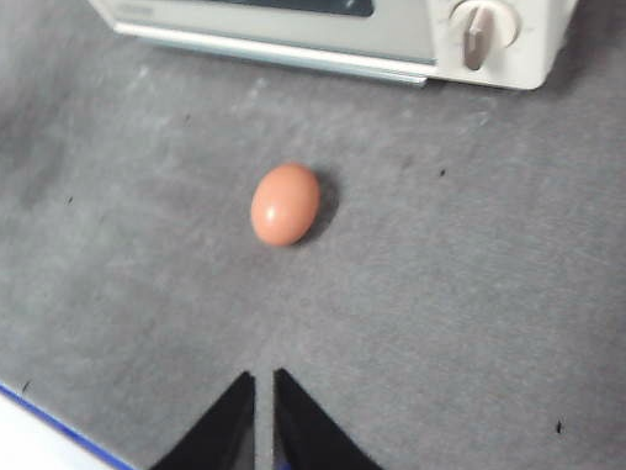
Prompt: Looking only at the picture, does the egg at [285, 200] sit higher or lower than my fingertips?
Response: higher

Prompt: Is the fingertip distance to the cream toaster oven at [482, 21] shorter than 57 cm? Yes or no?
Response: yes

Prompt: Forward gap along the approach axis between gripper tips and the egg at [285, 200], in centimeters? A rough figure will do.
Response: 24 cm

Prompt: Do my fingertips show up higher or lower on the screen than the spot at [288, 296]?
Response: lower

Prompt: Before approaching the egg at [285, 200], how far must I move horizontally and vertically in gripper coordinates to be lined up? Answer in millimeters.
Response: right 15 mm, then down 25 mm

